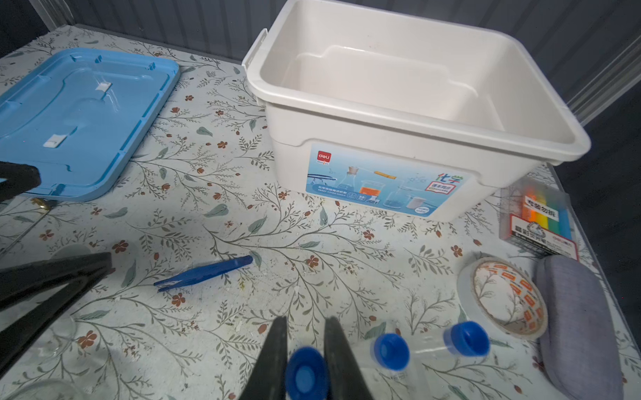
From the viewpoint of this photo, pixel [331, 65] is 39.3 centimetres away.
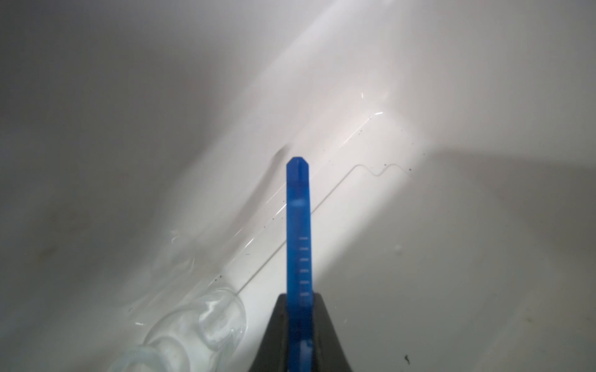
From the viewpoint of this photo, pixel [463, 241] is 16.8 centimetres away.
